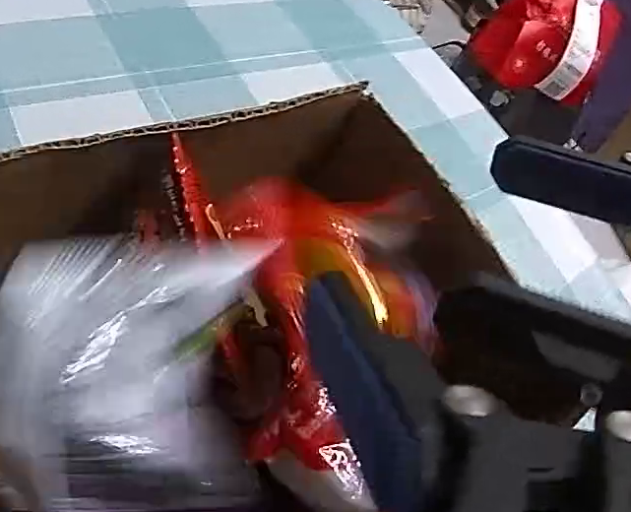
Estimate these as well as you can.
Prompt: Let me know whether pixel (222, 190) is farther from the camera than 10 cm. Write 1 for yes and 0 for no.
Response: 1

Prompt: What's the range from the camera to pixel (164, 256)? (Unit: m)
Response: 0.166 m.

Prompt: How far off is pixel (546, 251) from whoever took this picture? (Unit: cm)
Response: 41.3 cm.

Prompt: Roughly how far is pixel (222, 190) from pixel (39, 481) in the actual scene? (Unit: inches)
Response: 5.3 in.

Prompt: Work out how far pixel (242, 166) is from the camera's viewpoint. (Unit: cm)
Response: 22.8 cm.

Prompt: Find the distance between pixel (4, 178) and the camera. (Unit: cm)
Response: 16.0 cm.

